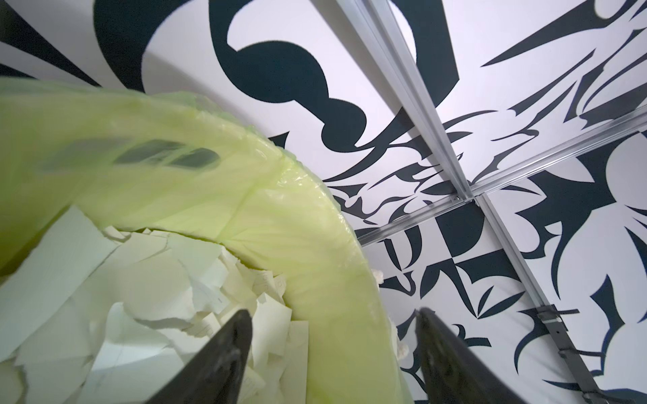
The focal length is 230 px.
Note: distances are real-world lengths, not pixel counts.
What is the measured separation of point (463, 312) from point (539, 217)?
1.069 ft

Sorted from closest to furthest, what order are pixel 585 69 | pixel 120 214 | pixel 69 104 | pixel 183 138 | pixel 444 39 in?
pixel 69 104
pixel 183 138
pixel 120 214
pixel 444 39
pixel 585 69

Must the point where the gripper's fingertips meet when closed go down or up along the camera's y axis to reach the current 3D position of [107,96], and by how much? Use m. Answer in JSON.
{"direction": "up", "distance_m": 0.091}

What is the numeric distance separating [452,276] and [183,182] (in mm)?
771

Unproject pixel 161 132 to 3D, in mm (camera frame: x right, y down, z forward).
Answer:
(-95, -33, 127)

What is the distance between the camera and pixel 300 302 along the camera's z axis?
0.802 ft

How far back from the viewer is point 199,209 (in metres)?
0.20

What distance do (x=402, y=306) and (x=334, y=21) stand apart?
0.80m

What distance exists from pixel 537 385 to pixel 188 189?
0.85 m

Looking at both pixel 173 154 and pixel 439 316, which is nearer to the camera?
pixel 173 154

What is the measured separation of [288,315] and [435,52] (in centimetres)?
32.2

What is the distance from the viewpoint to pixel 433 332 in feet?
0.26

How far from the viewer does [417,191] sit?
2.103 ft

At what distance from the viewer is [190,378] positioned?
61 mm

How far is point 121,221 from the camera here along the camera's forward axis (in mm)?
176

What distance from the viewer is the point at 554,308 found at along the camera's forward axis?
544 mm

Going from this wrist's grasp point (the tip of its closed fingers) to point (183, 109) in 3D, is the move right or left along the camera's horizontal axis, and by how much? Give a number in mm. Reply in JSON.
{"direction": "left", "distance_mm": 81}

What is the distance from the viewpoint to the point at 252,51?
0.21m

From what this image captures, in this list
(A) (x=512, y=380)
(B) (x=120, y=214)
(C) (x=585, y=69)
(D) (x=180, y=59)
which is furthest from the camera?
(A) (x=512, y=380)

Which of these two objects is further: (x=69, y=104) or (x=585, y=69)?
(x=585, y=69)

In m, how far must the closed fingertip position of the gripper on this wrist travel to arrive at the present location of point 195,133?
0.13

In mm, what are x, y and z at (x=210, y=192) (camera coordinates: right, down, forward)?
(-100, -2, 189)

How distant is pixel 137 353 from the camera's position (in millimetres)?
144

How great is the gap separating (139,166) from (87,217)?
0.06 meters

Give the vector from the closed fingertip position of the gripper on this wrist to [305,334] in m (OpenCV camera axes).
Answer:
(-0.026, 0.086, 0.140)

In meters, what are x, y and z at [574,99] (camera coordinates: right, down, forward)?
(0.459, -0.167, 0.423)

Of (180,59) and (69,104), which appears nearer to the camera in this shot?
(69,104)
